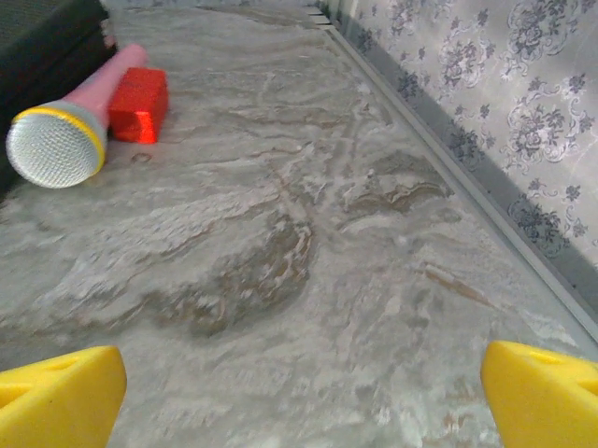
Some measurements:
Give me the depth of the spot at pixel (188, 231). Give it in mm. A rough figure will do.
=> 239 mm.
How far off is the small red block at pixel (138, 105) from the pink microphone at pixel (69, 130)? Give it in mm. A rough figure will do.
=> 59 mm.
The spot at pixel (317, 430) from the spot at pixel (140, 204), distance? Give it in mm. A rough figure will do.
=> 178 mm.
